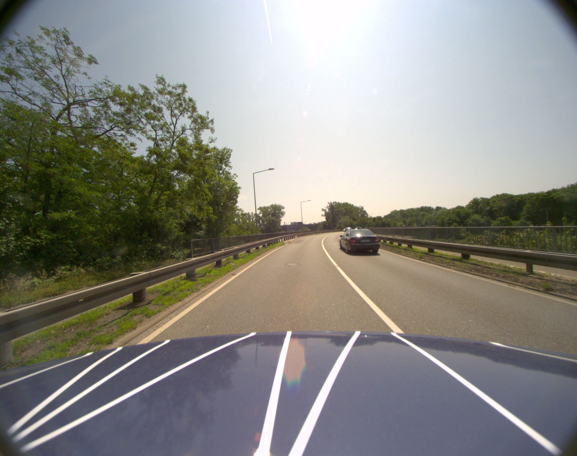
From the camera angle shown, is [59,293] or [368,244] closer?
[59,293]

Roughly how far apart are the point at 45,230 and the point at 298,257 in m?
9.91

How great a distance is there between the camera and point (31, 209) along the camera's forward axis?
6.43m

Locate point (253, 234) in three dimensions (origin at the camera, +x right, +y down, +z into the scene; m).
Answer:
(-4.63, 0.49, 26.02)

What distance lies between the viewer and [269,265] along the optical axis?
933 centimetres

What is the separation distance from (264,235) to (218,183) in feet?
40.2

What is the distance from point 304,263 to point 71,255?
8.40m

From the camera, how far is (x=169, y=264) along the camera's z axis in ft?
32.3

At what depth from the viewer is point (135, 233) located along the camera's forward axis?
9.47m

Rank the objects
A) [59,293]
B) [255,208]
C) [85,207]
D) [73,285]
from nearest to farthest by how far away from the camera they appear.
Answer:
1. [59,293]
2. [73,285]
3. [85,207]
4. [255,208]

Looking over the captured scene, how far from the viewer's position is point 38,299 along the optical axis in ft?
16.3

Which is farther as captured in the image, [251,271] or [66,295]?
[251,271]

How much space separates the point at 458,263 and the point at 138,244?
13491mm

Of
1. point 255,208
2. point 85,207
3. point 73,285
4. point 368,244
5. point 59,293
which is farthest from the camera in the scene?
point 255,208

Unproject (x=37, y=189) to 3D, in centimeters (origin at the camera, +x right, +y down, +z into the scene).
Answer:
(-831, -134, 669)

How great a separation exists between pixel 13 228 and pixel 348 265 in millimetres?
10437

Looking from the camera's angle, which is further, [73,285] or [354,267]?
[354,267]

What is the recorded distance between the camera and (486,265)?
7.28 metres

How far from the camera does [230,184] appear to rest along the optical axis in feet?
52.6

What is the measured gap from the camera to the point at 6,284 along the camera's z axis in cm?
467

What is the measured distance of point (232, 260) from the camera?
10004 millimetres

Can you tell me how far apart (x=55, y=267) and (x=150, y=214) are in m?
4.10

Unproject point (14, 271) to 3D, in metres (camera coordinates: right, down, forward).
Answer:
(-7.91, 1.20, 5.82)
